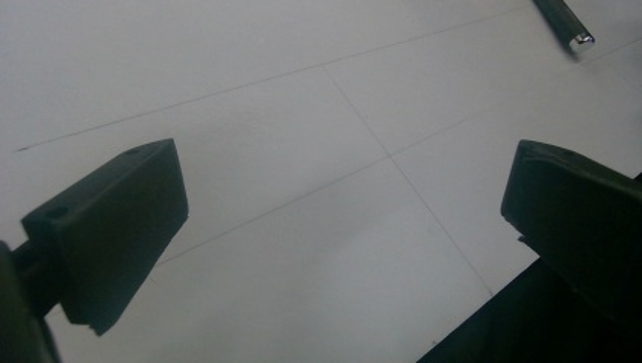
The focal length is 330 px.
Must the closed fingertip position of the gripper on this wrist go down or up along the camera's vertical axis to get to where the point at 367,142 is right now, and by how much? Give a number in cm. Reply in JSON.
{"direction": "up", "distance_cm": 2.2}

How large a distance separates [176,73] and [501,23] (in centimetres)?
32.7

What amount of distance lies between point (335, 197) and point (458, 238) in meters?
0.08

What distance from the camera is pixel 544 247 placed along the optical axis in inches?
3.00

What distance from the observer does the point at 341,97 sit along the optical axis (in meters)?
0.24

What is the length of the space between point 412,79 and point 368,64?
0.127 feet

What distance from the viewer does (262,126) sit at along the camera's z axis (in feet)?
0.71

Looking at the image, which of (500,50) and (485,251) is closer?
(485,251)

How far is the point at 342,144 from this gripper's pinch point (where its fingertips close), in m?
0.12

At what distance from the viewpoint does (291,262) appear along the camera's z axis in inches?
7.00

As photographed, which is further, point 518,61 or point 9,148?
point 518,61

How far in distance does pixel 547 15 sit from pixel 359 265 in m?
0.37

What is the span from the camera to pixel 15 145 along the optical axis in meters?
0.17

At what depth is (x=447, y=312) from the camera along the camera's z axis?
184 mm

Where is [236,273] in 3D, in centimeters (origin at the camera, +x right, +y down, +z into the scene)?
(-4.3, 4.7, 16.9)

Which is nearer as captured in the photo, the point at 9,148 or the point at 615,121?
the point at 9,148

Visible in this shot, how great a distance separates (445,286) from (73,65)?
0.27 meters

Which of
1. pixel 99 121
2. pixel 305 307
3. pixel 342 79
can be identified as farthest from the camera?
pixel 342 79

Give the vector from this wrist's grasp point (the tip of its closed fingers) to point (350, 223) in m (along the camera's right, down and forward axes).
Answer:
(0.013, 0.029, 0.090)

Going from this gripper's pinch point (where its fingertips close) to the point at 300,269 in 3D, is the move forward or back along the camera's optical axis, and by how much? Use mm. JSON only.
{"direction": "forward", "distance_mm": 70}

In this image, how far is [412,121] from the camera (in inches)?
9.79

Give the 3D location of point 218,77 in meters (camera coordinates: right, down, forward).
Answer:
(-0.071, -0.072, 0.228)

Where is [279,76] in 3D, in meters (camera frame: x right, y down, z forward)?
(-0.031, -0.077, 0.241)

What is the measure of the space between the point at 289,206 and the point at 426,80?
0.544ft

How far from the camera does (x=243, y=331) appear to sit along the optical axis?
0.513ft

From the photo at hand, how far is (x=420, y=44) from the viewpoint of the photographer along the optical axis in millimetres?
296

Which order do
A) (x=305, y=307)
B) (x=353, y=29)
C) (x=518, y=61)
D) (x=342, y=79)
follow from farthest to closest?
(x=518, y=61) → (x=353, y=29) → (x=342, y=79) → (x=305, y=307)
